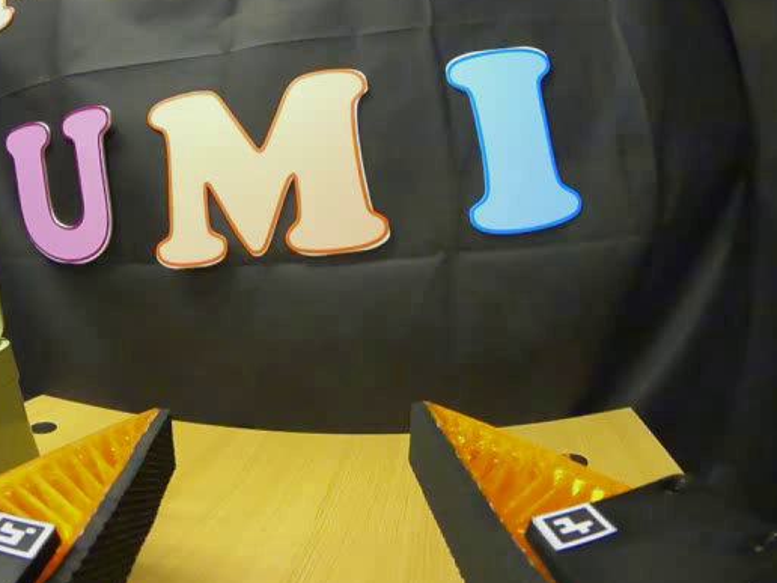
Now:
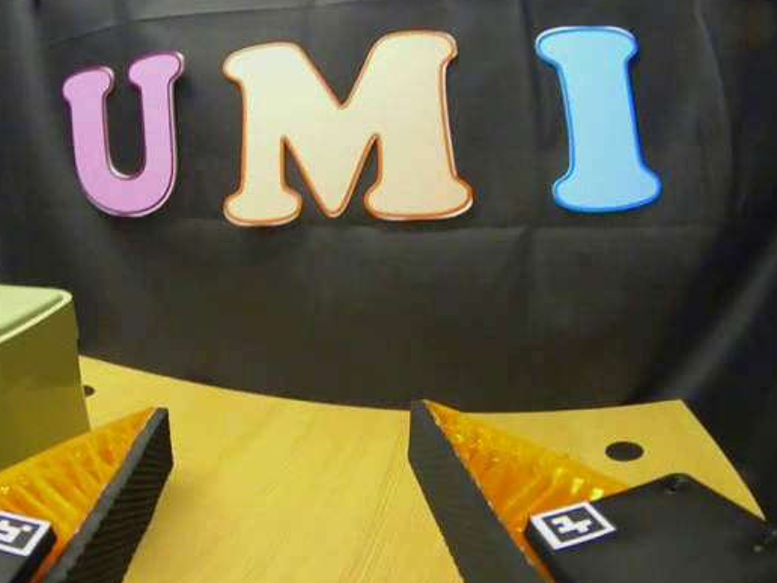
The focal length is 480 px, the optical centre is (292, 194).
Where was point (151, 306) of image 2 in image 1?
[101, 347]
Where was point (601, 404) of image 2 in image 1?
[548, 417]
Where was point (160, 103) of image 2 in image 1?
[92, 155]
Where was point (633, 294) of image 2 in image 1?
[564, 310]
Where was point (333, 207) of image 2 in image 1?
[257, 246]
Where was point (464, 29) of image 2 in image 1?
[375, 63]
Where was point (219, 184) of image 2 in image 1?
[151, 230]
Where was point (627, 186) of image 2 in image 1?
[545, 204]
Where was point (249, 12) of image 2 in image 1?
[171, 61]
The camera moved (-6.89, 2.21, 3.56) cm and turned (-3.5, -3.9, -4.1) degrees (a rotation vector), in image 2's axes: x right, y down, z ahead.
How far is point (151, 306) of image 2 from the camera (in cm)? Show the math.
Same point in image 1: (101, 347)
Lens distortion: too large to triangulate
Estimated depth ~ 82.4 cm
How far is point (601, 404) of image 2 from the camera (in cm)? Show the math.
Same point in image 1: (548, 417)
Lens distortion: too large to triangulate
Estimated depth ~ 58.7 cm
